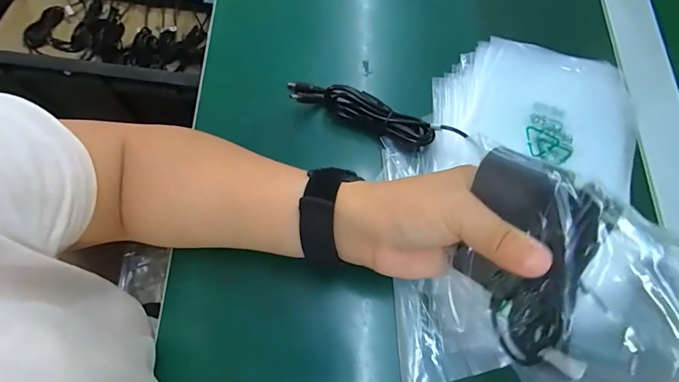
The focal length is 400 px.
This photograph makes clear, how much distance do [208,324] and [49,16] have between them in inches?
28.53

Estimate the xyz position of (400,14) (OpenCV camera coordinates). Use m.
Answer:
(0.091, -0.265, 0.599)

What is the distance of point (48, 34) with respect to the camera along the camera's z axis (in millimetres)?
743

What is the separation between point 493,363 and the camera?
29.5 cm

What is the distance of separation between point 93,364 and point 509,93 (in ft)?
1.23

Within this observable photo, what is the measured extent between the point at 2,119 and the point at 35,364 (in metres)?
0.13

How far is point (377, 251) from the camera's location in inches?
9.22

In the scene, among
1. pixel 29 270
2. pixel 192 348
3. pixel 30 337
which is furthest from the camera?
pixel 192 348

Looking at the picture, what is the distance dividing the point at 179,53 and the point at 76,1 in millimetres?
218

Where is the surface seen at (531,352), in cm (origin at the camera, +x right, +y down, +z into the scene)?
(10.0, 8.4, 20.7)

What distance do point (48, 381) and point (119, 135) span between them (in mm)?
164

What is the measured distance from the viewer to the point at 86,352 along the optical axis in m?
0.20

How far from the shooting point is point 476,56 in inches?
14.97

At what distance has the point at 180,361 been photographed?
303 millimetres

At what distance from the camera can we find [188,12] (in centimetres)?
79.6

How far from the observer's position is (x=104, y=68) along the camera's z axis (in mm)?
480

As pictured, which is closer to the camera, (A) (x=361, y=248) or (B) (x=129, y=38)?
(A) (x=361, y=248)

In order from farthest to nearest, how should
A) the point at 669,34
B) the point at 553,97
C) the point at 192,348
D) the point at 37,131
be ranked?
the point at 669,34
the point at 553,97
the point at 192,348
the point at 37,131

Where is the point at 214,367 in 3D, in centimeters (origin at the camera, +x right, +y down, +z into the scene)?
(-9.6, 13.6, 30.8)

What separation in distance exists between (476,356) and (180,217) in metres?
0.23

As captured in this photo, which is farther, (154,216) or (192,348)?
(192,348)

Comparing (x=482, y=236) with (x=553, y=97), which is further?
(x=553, y=97)

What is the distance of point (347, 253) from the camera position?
246 mm
